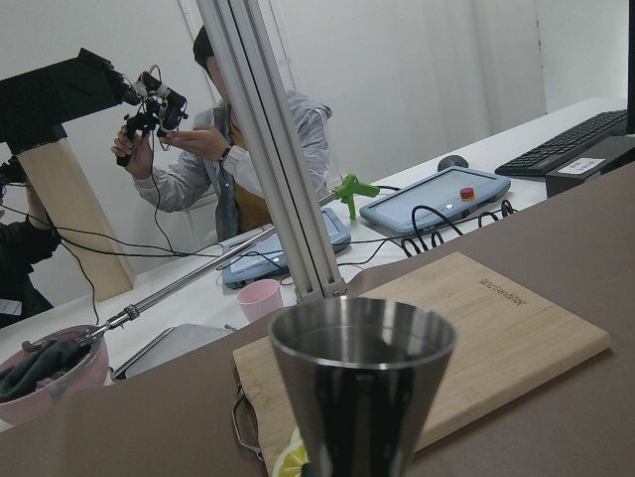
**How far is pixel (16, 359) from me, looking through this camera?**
79.4 cm

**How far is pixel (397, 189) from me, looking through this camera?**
122.2 cm

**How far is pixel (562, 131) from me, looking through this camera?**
131.8 cm

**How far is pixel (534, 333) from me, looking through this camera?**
44.7 cm

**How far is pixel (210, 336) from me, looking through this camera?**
77.7 cm

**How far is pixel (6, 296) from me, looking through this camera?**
128.1 cm

